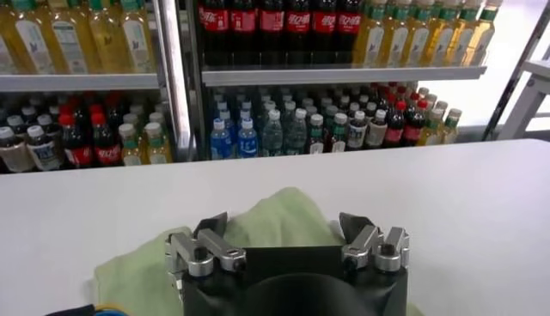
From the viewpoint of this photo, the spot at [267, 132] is 63.8 cm away.
